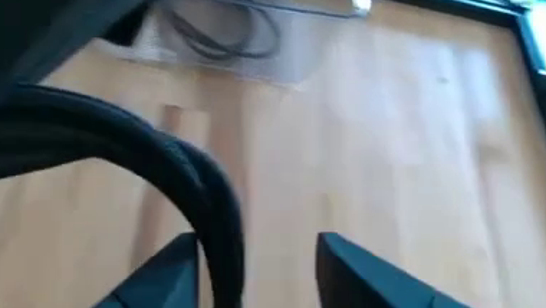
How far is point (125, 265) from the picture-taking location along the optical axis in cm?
33.0

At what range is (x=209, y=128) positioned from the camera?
0.414m

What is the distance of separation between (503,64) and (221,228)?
57.0 centimetres

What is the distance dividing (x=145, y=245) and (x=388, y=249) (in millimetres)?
202

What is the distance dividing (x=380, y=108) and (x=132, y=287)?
43.9 centimetres

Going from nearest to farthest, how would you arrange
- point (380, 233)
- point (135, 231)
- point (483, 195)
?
1. point (135, 231)
2. point (380, 233)
3. point (483, 195)

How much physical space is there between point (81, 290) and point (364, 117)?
30.6cm

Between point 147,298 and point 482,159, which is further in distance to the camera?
point 482,159

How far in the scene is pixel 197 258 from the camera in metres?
0.091

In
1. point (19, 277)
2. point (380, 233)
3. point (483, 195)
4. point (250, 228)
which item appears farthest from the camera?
point (483, 195)

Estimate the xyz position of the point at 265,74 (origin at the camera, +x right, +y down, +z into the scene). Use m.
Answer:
(-0.009, -0.079, 0.467)

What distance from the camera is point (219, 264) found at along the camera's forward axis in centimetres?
9.8

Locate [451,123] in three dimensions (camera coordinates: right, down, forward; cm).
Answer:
(18.2, -3.1, 50.5)

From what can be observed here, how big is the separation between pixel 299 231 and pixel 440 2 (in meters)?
0.369

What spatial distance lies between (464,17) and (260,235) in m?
0.411

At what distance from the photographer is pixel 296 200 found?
40.2 centimetres

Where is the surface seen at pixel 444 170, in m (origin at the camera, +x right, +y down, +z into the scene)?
(0.163, 0.016, 0.467)

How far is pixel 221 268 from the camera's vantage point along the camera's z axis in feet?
0.323

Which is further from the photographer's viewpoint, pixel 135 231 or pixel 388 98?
pixel 388 98

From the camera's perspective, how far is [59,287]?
308 mm

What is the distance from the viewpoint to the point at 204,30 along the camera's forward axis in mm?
475

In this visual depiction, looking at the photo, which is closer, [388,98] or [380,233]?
[380,233]

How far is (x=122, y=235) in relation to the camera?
0.341m
